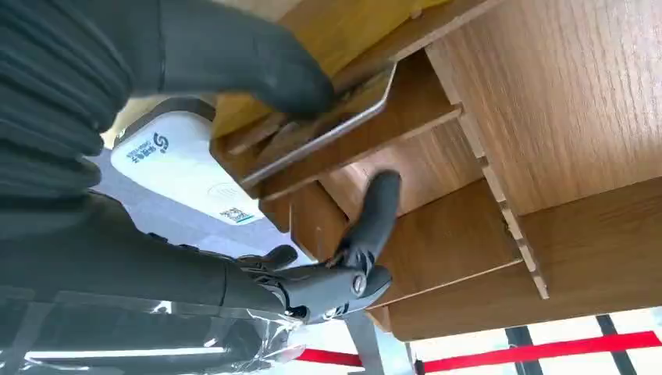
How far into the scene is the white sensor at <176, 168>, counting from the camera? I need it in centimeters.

Maybe 22.4 cm.

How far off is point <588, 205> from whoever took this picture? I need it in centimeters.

Roughly 18.5 cm from the viewpoint.

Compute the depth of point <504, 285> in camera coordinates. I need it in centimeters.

I'd say 19.1 cm.

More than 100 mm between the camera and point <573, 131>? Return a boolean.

true

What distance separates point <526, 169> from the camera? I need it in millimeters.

Close to 182 mm.

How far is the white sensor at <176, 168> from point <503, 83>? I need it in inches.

Looks like 7.8 in.

